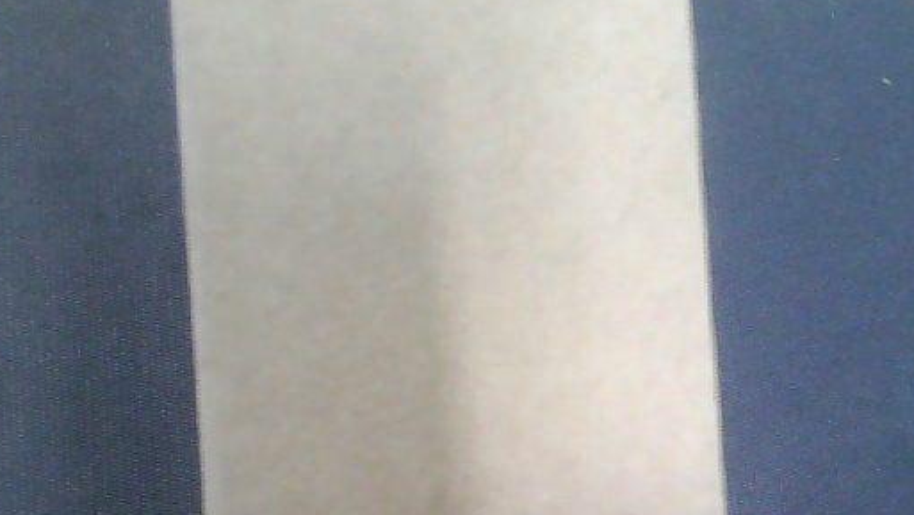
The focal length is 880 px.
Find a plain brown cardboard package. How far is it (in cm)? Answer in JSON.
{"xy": [444, 218], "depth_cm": 8.2}
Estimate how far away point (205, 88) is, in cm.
8.3
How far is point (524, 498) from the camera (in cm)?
8.0
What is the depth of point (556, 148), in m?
0.083
